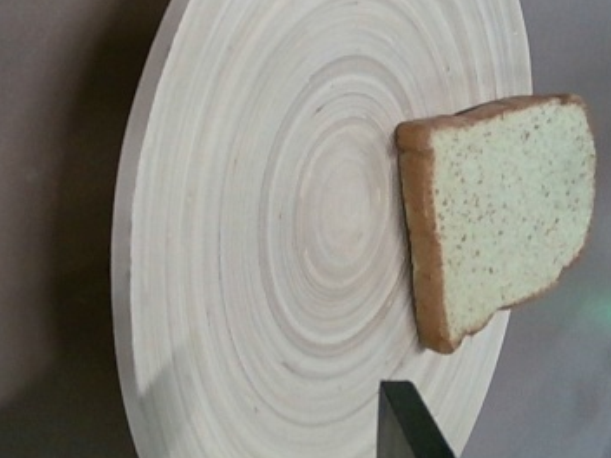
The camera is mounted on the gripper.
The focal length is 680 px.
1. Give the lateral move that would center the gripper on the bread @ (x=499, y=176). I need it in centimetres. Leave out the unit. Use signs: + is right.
+14.9
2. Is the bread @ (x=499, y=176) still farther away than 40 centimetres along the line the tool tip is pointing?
no
